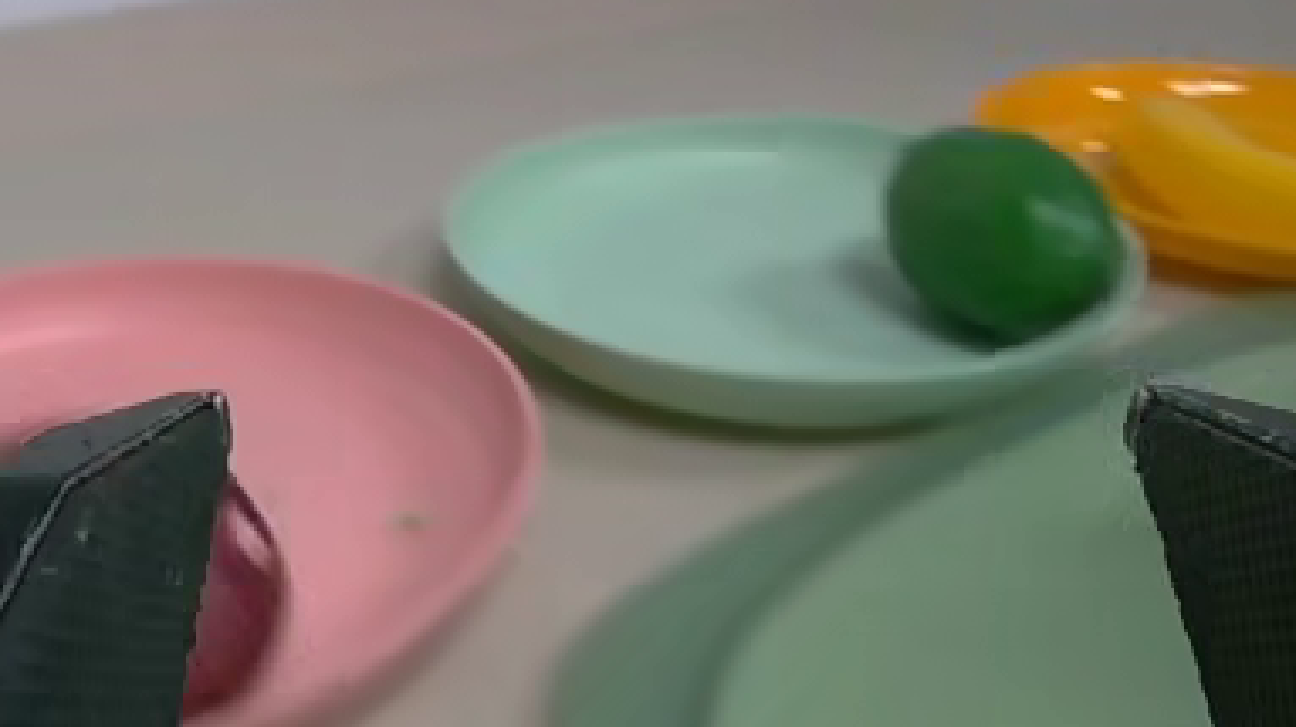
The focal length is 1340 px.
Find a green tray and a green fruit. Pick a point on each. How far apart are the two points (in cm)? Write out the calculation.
Green tray: pixel (641, 677), depth ≈ 23.9 cm
Green fruit: pixel (1003, 231), depth ≈ 33.9 cm
Difference in the image plane ≈ 13.1 cm
Depth difference = 33.9 − 23.9 = 10.0 cm
Straight-line distance = √(difference in the image plane² + depth difference²) = √(13.1² + 10.0²) = 16.5 cm
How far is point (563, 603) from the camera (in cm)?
26.0
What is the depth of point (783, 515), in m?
0.285
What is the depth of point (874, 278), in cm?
39.4
